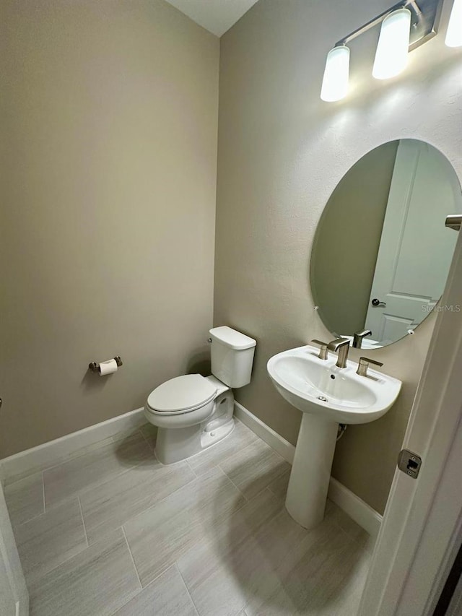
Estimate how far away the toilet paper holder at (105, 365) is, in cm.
159.9
